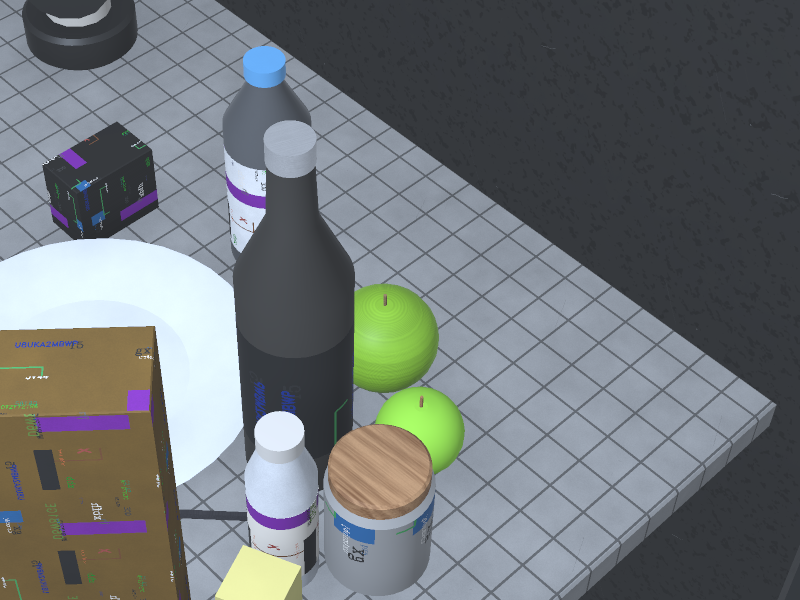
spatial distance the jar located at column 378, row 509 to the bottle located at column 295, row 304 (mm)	136
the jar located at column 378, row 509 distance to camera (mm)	969
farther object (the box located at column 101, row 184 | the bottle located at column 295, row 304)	box
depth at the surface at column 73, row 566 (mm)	890
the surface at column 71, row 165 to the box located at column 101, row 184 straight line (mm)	28
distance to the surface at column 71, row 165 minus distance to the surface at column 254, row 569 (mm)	218
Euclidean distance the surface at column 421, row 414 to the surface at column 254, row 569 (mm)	161
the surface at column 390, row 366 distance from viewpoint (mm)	1112
